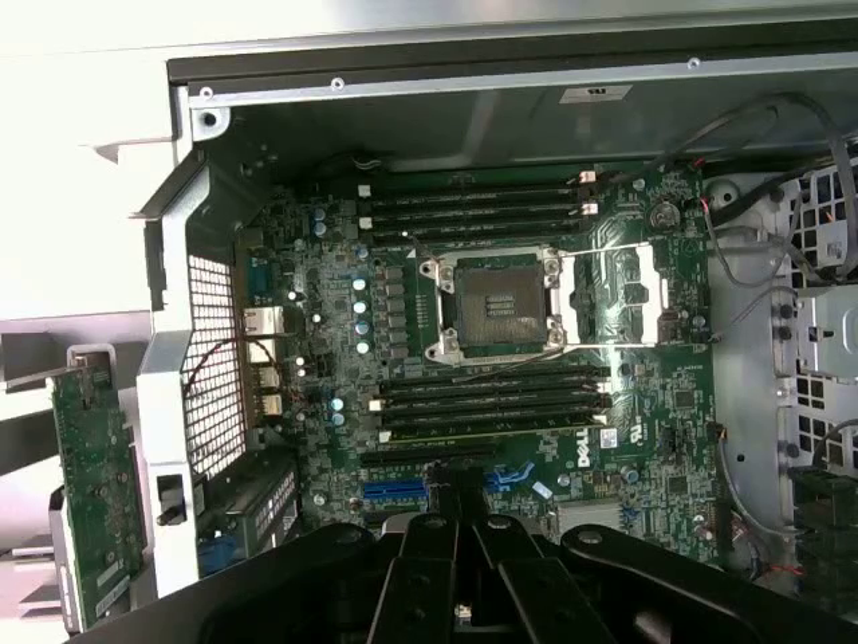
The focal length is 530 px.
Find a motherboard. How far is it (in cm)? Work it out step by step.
Location: (504, 321)
Opposite edges: (252, 380), (710, 360)
Size in pixels = √((710 − 252)² + (380 − 360)²) = 458 px
True size ≈ 30.2 cm
Distance from the camera = focal length × true size / size in pixels = 530 × 30.2 / 458 = 34.9 cm
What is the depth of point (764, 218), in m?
0.369
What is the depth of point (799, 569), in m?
0.319
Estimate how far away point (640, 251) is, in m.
0.306
